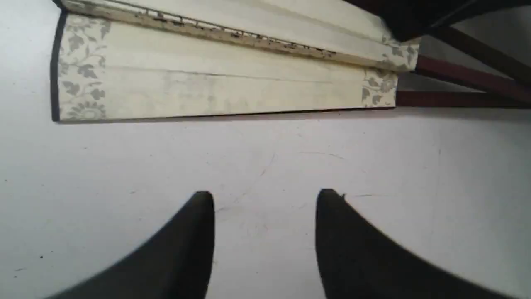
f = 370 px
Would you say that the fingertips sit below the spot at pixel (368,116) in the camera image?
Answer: Yes.
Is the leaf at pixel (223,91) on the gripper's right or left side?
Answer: Left.
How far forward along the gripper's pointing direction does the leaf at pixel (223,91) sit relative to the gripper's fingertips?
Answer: Around 11.0 cm.
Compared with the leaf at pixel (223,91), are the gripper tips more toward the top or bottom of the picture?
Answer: Bottom.
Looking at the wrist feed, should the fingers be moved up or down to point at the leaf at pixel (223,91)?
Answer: Up.
